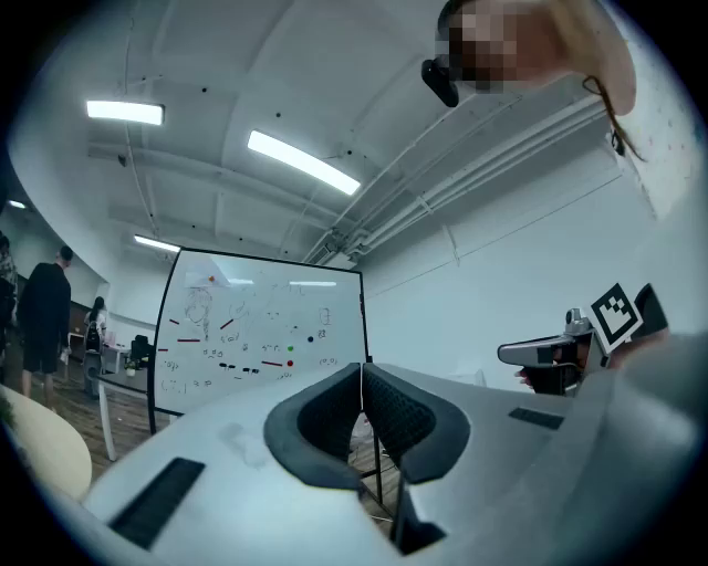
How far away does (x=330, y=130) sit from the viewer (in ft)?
5.339

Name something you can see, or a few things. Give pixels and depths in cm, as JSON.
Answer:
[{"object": "ceiling lights", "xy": [304, 163], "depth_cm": 139.8}]

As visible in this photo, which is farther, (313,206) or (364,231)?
(364,231)

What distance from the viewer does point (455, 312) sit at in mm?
1889

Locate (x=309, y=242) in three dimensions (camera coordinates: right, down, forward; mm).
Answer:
(-1006, -847, 3451)

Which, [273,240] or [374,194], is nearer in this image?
[374,194]

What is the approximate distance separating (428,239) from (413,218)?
0.466m

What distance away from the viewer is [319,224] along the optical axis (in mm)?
2834

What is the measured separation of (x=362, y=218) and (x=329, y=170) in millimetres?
1327

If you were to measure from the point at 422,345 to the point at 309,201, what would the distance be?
2726 mm

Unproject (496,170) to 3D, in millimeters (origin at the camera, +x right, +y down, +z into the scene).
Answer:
(1538, -1228, 1310)

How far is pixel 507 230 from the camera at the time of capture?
149.1 centimetres

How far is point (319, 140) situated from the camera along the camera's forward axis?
1732 mm

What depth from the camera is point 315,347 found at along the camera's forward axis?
866 mm

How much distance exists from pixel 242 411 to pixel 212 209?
3.256m

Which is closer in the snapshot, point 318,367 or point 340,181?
point 318,367

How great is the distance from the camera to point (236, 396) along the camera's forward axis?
0.604 m

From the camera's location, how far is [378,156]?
1969mm
